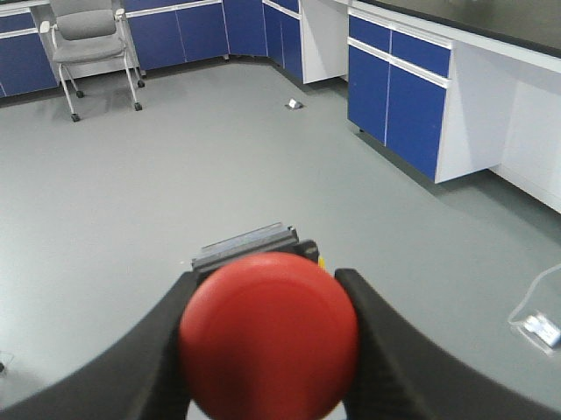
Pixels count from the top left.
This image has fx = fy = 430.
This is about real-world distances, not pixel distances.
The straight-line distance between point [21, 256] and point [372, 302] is seven feet.
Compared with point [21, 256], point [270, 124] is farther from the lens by three feet.
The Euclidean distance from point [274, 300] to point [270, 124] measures nine feet.
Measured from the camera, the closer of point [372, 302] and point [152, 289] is point [372, 302].
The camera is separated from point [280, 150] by eight feet.
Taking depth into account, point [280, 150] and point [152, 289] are four feet apart.
